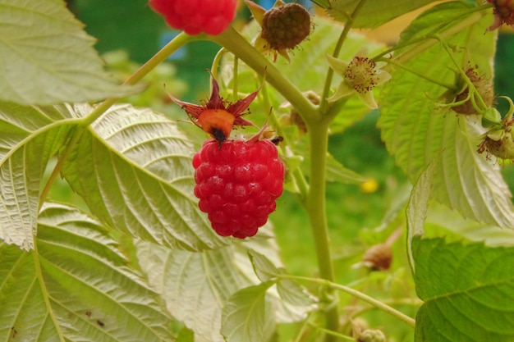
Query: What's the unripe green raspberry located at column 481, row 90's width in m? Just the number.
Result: 0.010
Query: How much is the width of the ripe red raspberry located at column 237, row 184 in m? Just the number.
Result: 0.020
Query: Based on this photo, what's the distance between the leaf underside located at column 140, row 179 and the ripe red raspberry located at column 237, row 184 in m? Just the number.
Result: 0.038
